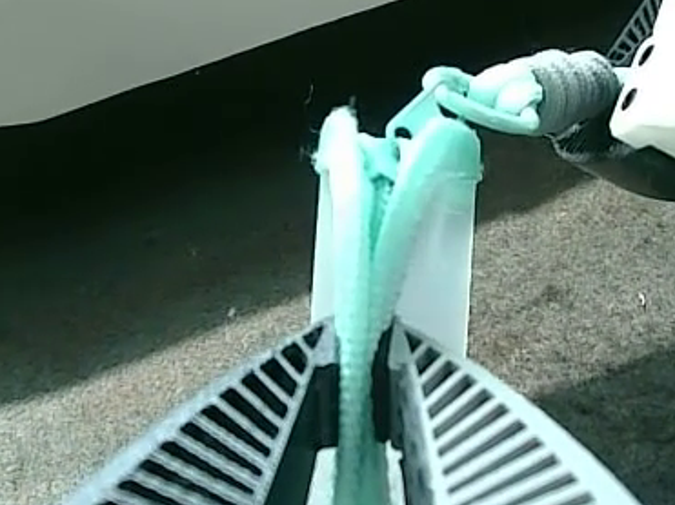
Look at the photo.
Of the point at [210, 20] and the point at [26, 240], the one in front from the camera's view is the point at [210, 20].
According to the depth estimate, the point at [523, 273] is 414 mm from the camera.
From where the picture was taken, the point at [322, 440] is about 127 mm away.
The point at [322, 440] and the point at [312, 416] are 5 mm apart.
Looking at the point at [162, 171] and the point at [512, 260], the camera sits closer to the point at [512, 260].
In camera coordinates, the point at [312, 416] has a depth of 124 mm.
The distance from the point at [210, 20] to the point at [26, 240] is 201 mm.
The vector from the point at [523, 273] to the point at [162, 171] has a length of 253 mm.
